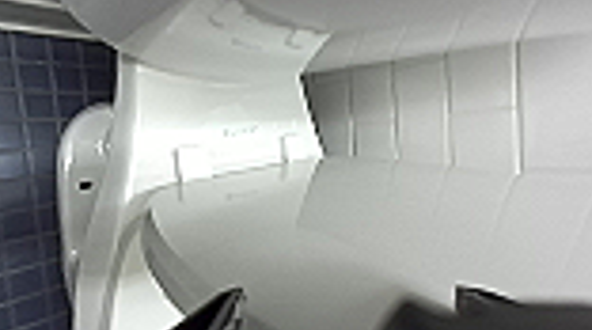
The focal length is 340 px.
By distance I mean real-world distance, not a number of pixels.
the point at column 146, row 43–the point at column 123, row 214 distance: 15.6cm
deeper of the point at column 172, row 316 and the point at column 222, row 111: the point at column 222, row 111
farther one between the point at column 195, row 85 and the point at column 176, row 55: the point at column 195, row 85
